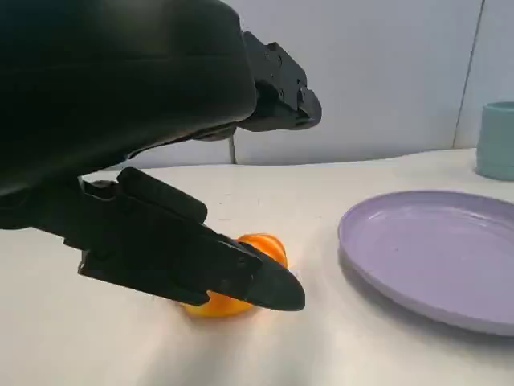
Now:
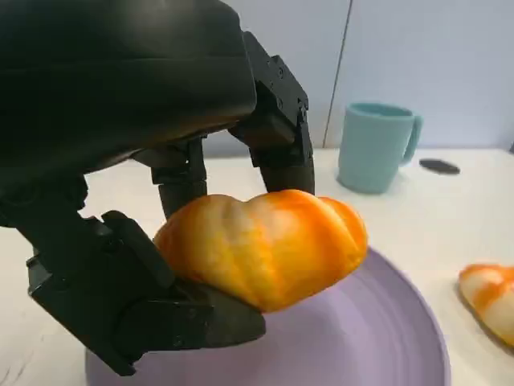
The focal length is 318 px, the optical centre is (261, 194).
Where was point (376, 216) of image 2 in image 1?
out of view
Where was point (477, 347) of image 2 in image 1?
out of view
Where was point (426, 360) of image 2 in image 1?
out of view
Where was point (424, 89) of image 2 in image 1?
out of view
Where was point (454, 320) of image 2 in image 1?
out of view
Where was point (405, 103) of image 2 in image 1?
out of view
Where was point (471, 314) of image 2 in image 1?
out of view
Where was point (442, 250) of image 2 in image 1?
out of view
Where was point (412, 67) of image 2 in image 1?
out of view
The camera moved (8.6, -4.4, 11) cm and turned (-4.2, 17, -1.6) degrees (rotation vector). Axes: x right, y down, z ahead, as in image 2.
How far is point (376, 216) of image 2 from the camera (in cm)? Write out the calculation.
Same point in image 1: out of view, so can't triangulate
Depth ≈ 32.5 cm
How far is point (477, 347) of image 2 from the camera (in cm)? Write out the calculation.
Same point in image 1: out of view, so can't triangulate
Depth ≈ 19.7 cm
